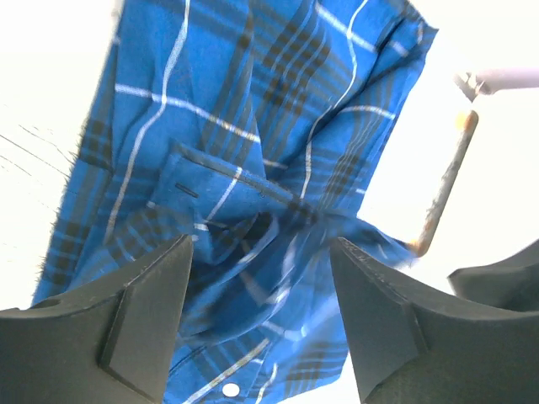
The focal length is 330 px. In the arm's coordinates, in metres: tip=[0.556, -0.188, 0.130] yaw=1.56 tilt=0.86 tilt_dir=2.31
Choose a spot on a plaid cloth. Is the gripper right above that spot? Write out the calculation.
Plaid cloth: at (244, 115)
Going straight down, the gripper lands at: (193, 208)
Offset right in the image ≈ 0.041 m
Offset up in the image ≈ 0.050 m
Image right, in the arm's axes = (cos(yaw), sin(yaw)) = (cos(1.56), sin(1.56)) = (0.011, 1.000)
Image up, in the arm's axes = (-sin(yaw), cos(yaw)) = (-1.000, 0.011)
Move = offset right × image right + offset up × image up = 0.041 × (0.011, 1.000) + 0.050 × (-1.000, 0.011) = (-0.050, 0.042) m
New position = tip + move = (0.556, -0.188) + (-0.050, 0.042) = (0.506, -0.146) m
Length of the move = √((-0.050)² + 0.042²) = 0.065 m
Lined up (within 0.02 m)? 0.065 ≥ 0.02, so no
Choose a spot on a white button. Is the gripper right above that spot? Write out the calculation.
White button: at (231, 390)
Going straight down, the gripper lands at: (193, 208)
Offset right in the image ≈ 0.018 m
Offset up in the image ≈ -0.152 m
Image right, in the arm's axes = (cos(yaw), sin(yaw)) = (cos(1.56), sin(1.56)) = (0.011, 1.000)
Image up, in the arm's axes = (-sin(yaw), cos(yaw)) = (-1.000, 0.011)
Move = offset right × image right + offset up × image up = 0.018 × (0.011, 1.000) + (-0.152) × (-1.000, 0.011) = (0.152, 0.016) m
New position = tip + move = (0.556, -0.188) + (0.152, 0.016) = (0.708, -0.172) m
Length of the move = √(0.152² + 0.016²) = 0.153 m
Lined up (within 0.02 m)? 0.153 ≥ 0.02, so no
